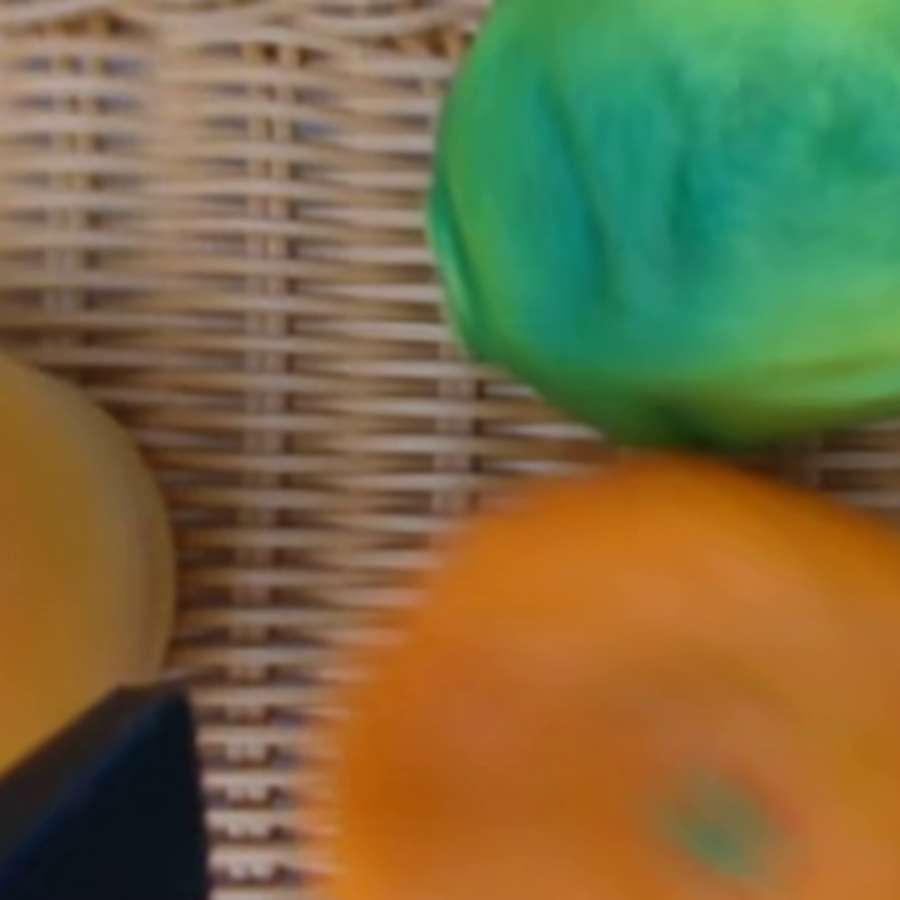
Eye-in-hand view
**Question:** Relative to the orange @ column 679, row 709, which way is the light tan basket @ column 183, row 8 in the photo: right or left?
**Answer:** left

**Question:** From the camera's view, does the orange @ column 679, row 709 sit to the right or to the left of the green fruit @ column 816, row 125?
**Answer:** left

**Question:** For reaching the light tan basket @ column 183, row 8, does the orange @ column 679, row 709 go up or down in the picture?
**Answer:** up

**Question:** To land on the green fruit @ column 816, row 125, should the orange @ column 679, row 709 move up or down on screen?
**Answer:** up

